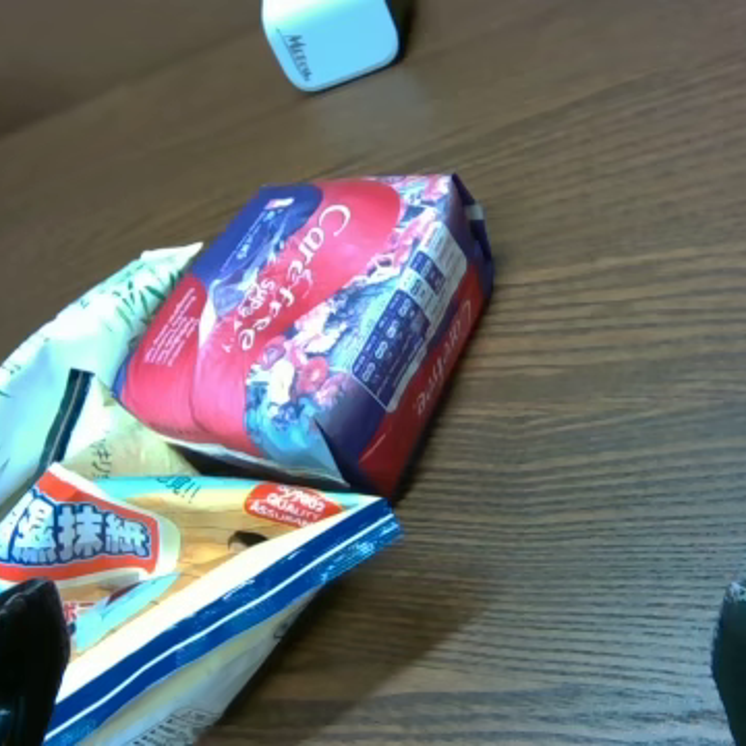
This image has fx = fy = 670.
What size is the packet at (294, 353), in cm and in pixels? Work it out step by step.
Actual size ≈ 12.6 cm
Opposite edges: (242, 463), (378, 179)
Size in the image = √((378 - 242)² + (463 - 179)²) = 315 px
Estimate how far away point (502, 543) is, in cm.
22.4
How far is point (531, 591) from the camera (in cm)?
21.1
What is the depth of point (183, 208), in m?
0.479
